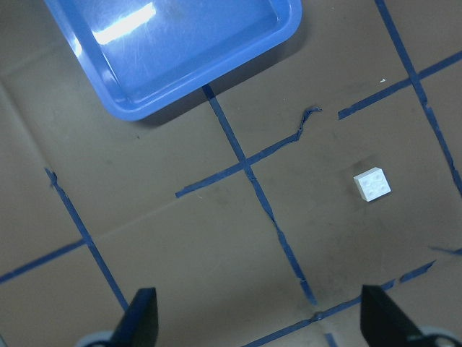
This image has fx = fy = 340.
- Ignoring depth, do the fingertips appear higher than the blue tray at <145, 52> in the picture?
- No.
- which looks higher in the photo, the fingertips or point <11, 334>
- The fingertips.
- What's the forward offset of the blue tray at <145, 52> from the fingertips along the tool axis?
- Around 29.0 centimeters.
